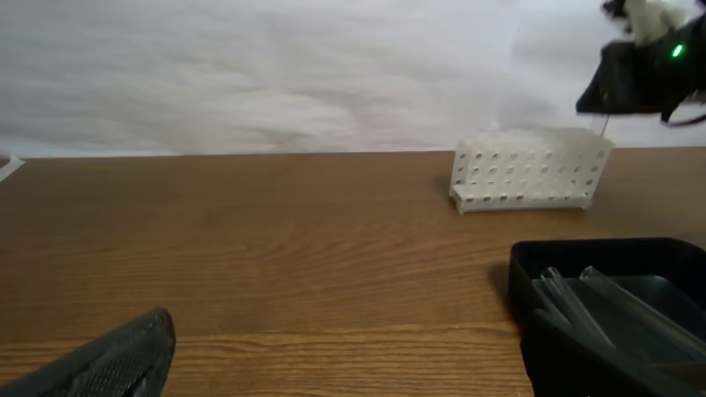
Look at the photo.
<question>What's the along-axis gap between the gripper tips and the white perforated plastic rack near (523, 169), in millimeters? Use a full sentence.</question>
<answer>To be level with the white perforated plastic rack near (523, 169), the gripper must still advance 361 mm.</answer>
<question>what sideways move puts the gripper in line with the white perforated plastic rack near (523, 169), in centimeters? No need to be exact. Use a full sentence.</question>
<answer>Laterally, the white perforated plastic rack near (523, 169) lies away from the gripper tips by 20 cm to the right.</answer>
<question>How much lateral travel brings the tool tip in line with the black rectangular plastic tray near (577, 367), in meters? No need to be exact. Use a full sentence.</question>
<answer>The lateral move that lines the hand up with the black rectangular plastic tray near (577, 367) is 0.05 m to the right.</answer>
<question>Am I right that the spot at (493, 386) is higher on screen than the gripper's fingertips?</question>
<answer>No.</answer>
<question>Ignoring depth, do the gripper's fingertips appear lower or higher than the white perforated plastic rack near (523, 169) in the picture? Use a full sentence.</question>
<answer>In the picture, the gripper's fingertips appear lower than the white perforated plastic rack near (523, 169).</answer>
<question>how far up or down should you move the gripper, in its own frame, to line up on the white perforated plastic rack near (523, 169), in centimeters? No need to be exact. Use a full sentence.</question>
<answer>The gripper's vertical error to the white perforated plastic rack near (523, 169), expressed in its own frame, is 9 cm down.</answer>
